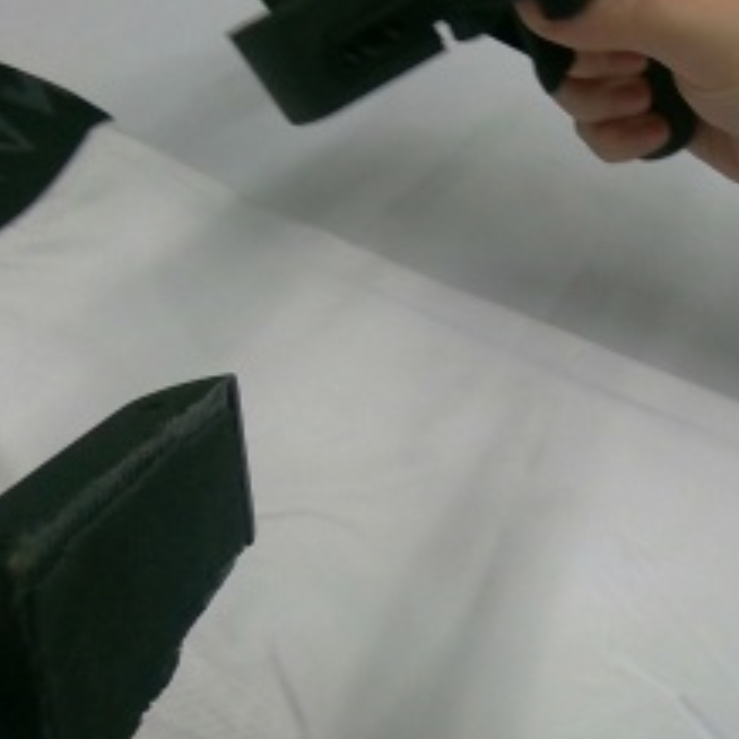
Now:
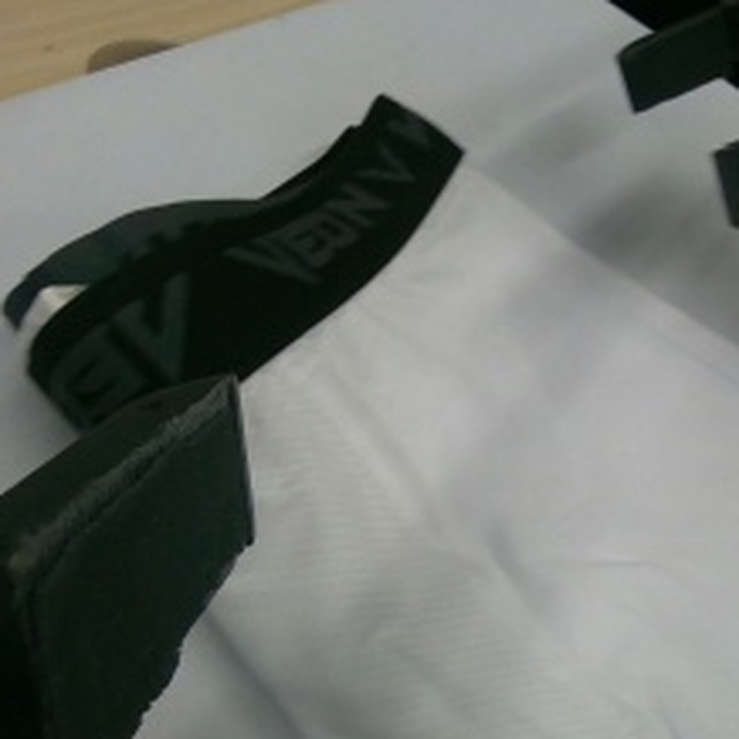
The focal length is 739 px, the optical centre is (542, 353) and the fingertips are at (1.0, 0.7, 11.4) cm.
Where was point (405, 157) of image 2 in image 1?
[24, 126]
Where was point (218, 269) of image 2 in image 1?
out of view
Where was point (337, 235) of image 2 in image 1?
out of view
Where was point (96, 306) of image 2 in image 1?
out of view
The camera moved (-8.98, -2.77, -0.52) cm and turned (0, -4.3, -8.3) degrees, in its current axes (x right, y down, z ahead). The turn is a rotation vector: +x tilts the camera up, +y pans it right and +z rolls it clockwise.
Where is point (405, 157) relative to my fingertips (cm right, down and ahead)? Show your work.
Same point in image 1: (24, 126)
Lens distortion: small
Without the rotation = (24, 126) rotated by (0, 4.3, 8.3) degrees = (138, 71)
Parallax in x = 138 - 405 = -267 px
Pixels from centre = 138 - 542 = -404 px
Depth = (focal length · move right - pixels from centre · move ahead) / parallax = (739 · (-8.98) - (-404) · (-0.52)) / (-267) = (-6636.22 - 210.08) / (-267) = -6846.3 / (-267) = 25.6 cm
Right of the camera = (x - centre x) · depth / focal length = (405 - 542) · 25.6 / 739 = -4.7 cm
Down from the camera = (y - centre y) · depth / focal length = (157 - 353) · 25.6 / 739 = -6.8 cm
From the fingertips = (right, down, depth) - fingertips = (-4.7, -6.8, 25.6) - (1.0, 0.7, 11.4) = (-5.7, -7.5, 14.2) cm
Between the fingers? no
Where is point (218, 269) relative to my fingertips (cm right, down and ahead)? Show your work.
Same point in image 1: out of view, so can't triangulate
Depth by eye ≈ 17.6 cm
Right of the camera = (x - centre x) · depth / focal length = (218 - 542) · 17.6 / 739 = -7.7 cm
Down from the camera = (y - centre y) · depth / focal length = (269 - 353) · 17.6 / 739 = -2.0 cm
From the fingertips = (right, down, depth) - fingertips = (-7.7, -2.0, 17.6) - (1.0, 0.7, 11.4) = (-8.7, -2.7, 6.2) cm
Between the fingers? no
